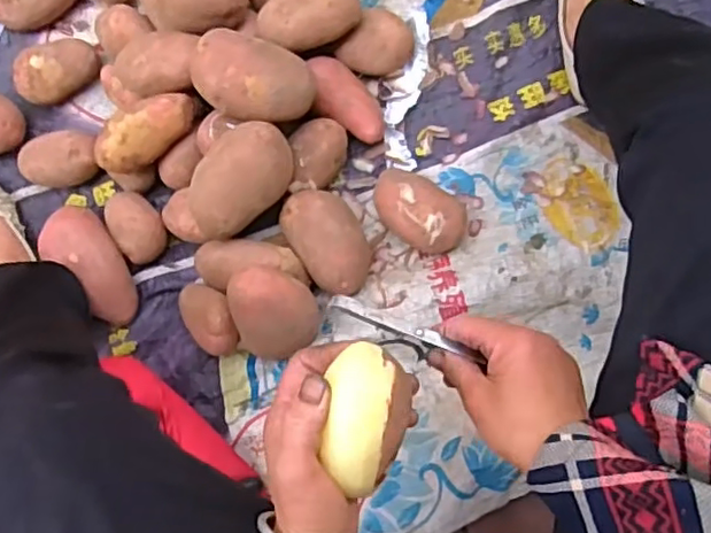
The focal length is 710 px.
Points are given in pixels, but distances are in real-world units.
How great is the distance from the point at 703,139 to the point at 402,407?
0.229 metres

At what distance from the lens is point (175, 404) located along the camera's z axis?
2.518 feet

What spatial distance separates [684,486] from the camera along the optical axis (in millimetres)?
369

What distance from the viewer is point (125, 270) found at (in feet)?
2.585

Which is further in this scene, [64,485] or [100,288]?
[100,288]

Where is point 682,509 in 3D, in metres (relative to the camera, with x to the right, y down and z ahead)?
(0.171, 0.127, 0.367)

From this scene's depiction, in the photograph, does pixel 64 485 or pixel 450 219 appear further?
pixel 450 219

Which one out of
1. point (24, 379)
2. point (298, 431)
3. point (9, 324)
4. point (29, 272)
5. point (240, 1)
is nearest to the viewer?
point (298, 431)

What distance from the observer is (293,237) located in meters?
0.757

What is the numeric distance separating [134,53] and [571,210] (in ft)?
1.607

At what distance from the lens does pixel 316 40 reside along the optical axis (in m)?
0.733

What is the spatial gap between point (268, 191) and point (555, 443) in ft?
1.372

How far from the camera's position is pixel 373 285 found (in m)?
0.771

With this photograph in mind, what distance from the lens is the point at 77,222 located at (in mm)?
775

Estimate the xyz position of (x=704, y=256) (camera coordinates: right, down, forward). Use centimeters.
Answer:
(19.4, -0.5, 39.0)

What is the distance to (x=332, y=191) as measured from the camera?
31.88 inches

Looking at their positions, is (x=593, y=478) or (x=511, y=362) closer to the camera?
(x=593, y=478)

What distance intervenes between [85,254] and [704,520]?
2.081ft

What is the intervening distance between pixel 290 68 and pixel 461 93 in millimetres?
205

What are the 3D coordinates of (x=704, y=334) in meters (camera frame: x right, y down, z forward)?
(0.194, 0.038, 0.390)

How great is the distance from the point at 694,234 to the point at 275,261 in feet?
1.446

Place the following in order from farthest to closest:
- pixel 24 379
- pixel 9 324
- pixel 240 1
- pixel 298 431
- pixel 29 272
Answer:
pixel 240 1
pixel 29 272
pixel 9 324
pixel 24 379
pixel 298 431

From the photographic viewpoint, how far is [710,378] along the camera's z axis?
38.6 centimetres
